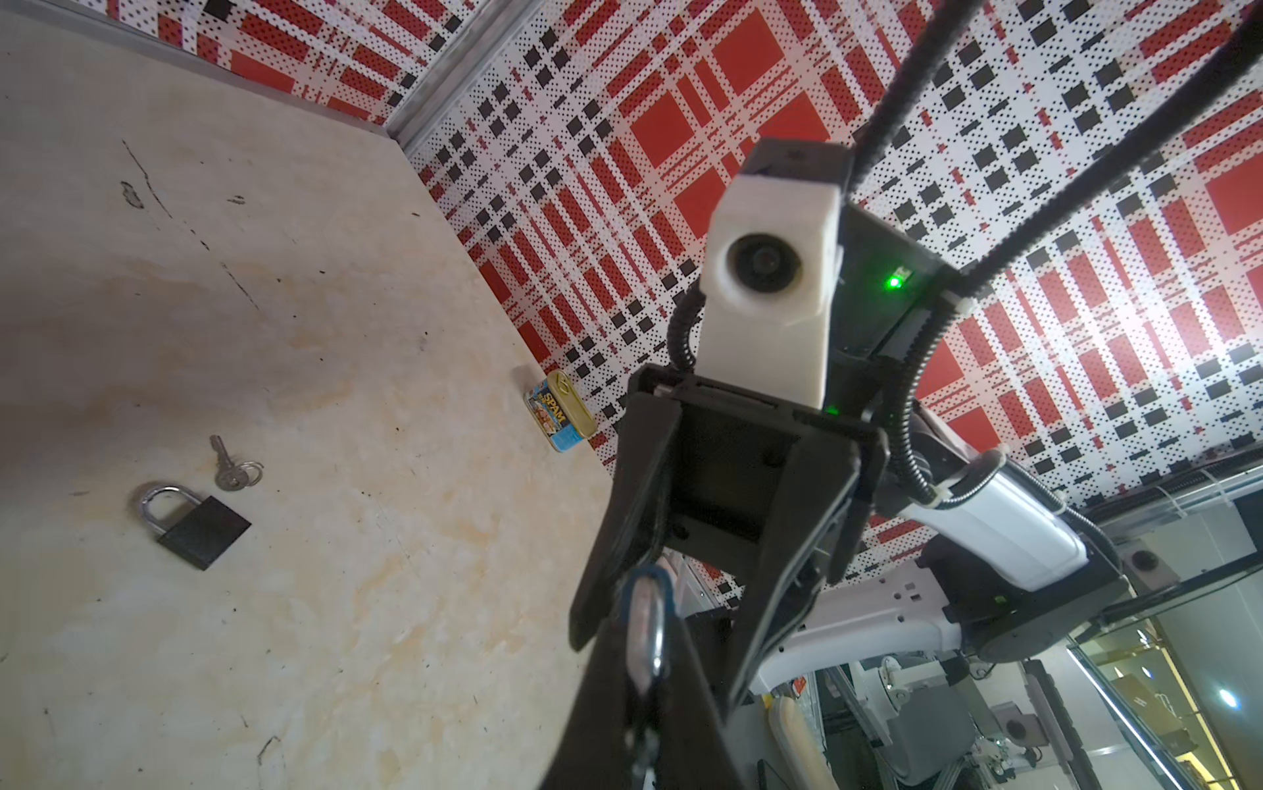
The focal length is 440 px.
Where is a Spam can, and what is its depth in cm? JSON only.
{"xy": [559, 409], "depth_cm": 60.6}
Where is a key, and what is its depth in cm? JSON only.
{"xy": [230, 478], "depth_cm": 29.4}
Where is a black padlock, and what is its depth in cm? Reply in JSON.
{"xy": [208, 530], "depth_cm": 26.3}
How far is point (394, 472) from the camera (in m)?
0.40
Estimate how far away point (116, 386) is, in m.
0.27
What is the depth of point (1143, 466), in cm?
60.2
